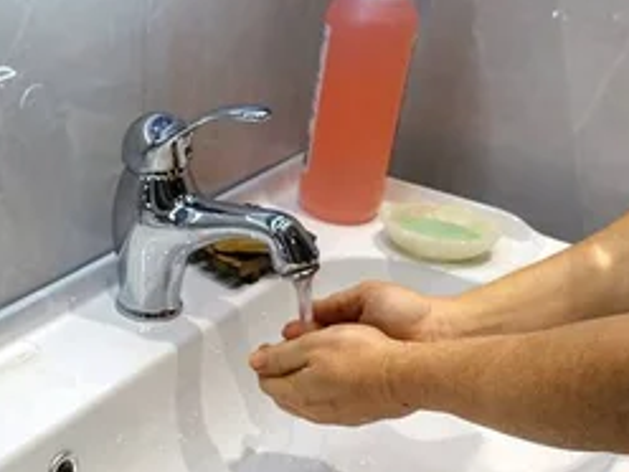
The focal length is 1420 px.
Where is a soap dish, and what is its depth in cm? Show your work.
Location: (440, 229)
Edge pixels: (384, 222), (498, 239)
Apparent span = sqrt((498 - 384)^2 + (239 - 222)^2) = 115 px
Real span: about 10.5 cm
Depth = focal length * real span / apparent span = 1420 * 10.5 / 115 = 129.7 cm
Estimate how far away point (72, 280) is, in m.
1.153
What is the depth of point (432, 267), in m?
1.266
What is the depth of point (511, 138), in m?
1.388
